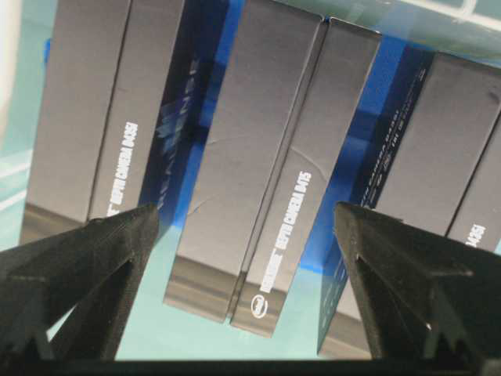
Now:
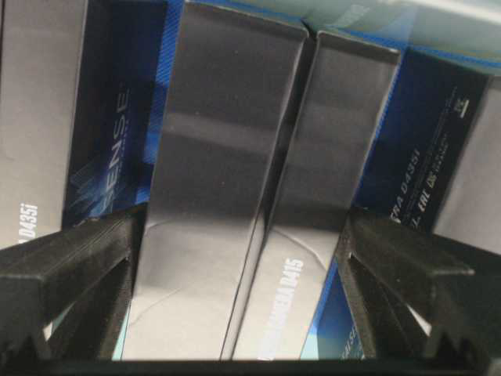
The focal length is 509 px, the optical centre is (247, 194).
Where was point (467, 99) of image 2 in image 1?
[424, 69]
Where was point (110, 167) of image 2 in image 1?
[180, 113]
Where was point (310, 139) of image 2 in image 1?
[321, 87]
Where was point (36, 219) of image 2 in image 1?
[136, 134]
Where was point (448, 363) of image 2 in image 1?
on the gripper
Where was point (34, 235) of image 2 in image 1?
[131, 146]
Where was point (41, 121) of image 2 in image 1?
[147, 67]
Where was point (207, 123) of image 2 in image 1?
[255, 73]
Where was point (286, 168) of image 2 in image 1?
[304, 107]
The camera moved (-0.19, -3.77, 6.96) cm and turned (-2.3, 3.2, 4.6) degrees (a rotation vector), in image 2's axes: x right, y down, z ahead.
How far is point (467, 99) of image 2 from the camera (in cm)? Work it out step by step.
In image 1: (424, 69)
Lens distortion: small
Without the rotation = (424, 69) rotated by (2.3, -3.2, -4.6) degrees = (383, 37)
Disparity in x = 383 - 467 = -84 px
Pixels from centre = 383 - 247 = 136 px
Depth = (focal length × move right - pixels from centre × move ahead) / disparity = (509 × (-0.19) - 136 × 6.96) / (-84) = (-96.71 - 946.56) / (-84) = -1043.27 / (-84) = 12.4 cm
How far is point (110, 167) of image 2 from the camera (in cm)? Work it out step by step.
In image 1: (180, 113)
Lens distortion: small
Without the rotation = (180, 113) rotated by (2.3, -3.2, -4.6) degrees = (143, 98)
Disparity in y = 98 - 167 = -69 px
Pixels from centre = 98 - 194 = -96 px
Depth = (focal length × move down - pixels from centre × move ahead) / disparity = (509 × (-3.77) - (-96) × 6.96) / (-69) = (-1918.93 - (-668.16)) / (-69) = -1250.77 / (-69) = 18.1 cm
